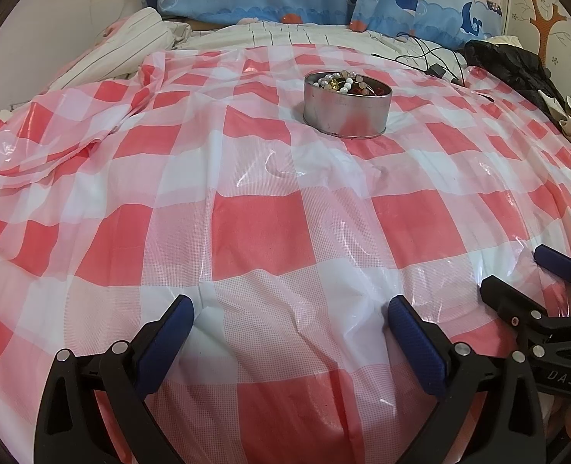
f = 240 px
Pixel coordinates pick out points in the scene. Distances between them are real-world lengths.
<question>Now find how far the spot at x=105, y=257 is from the spot at x=208, y=414. Reply in plain English.</question>
<answer>Close to 0.110 metres.</answer>
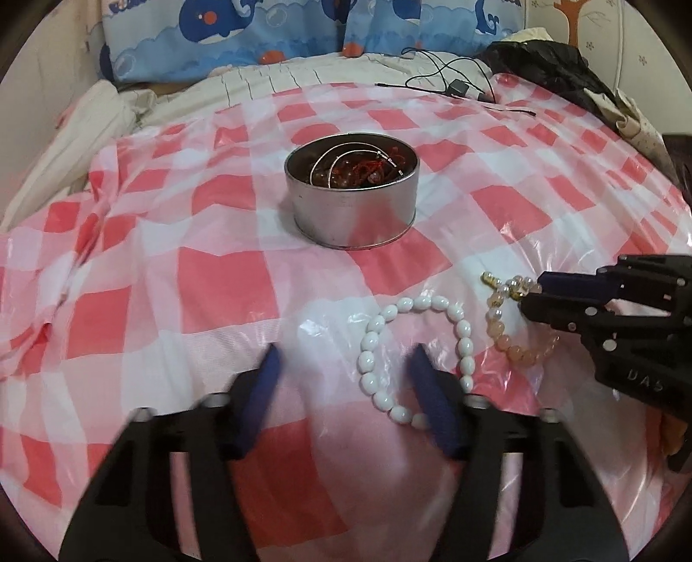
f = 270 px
<question>Now find how far the spot at x=221, y=291 is from the spot at x=245, y=210. Reply in plain English.</question>
<answer>Close to 0.087 metres.</answer>
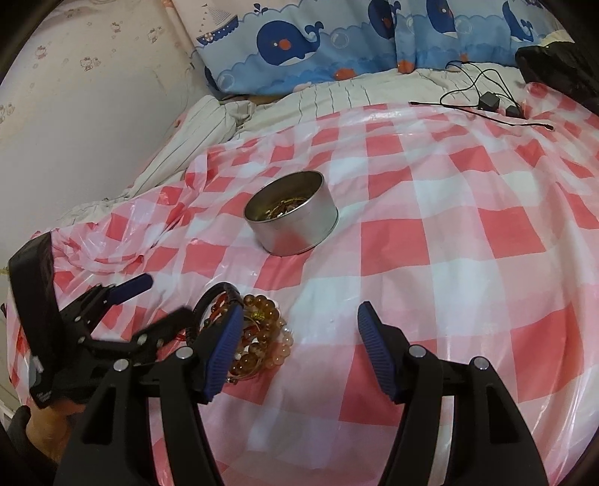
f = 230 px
<question>Now find how far the spot at x=212, y=103 is from the spot at x=177, y=144. Reply in plain English.</question>
<answer>Close to 0.237 metres.</answer>
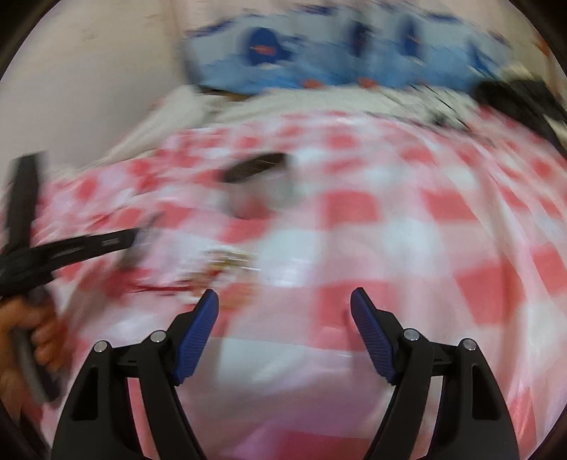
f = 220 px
<question>Now find how far the spot at x=325, y=355 is from the spot at x=439, y=82. Reply in plain English.</question>
<answer>Close to 1.064 metres.</answer>
